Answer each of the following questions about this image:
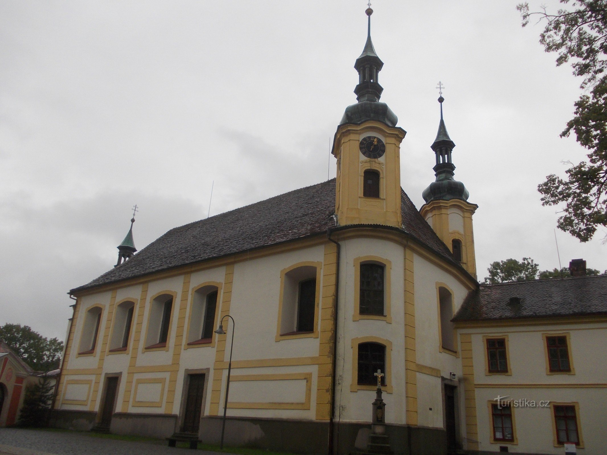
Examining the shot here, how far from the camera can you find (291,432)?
15.0m

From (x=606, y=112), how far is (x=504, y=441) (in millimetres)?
11988

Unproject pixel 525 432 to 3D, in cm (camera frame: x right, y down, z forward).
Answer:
(752, 692, 1727)

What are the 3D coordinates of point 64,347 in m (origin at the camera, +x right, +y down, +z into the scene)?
(-12.10, 6.09, 25.84)

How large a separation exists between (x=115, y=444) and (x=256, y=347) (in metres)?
5.24

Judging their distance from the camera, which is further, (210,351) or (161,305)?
(161,305)

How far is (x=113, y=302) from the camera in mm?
24234

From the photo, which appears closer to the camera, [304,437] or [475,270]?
[304,437]

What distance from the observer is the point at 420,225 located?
2114 centimetres

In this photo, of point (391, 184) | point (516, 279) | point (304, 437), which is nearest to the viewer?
point (304, 437)

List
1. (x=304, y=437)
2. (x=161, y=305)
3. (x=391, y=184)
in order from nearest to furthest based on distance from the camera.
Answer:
(x=304, y=437) < (x=391, y=184) < (x=161, y=305)

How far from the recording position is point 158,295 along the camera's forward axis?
72.2ft

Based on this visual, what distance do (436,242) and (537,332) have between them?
17.3ft

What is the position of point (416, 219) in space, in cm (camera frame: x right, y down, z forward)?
(483, -36, 2175)

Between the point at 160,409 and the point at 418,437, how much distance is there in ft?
32.3

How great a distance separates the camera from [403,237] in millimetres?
16719

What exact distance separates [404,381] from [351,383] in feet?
5.53

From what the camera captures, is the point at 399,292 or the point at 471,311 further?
the point at 471,311

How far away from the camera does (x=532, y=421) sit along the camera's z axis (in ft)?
56.7

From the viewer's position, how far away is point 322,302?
52.9 ft

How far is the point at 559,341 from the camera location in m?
17.9

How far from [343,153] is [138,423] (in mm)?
12935

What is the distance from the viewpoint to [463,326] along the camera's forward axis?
1953cm
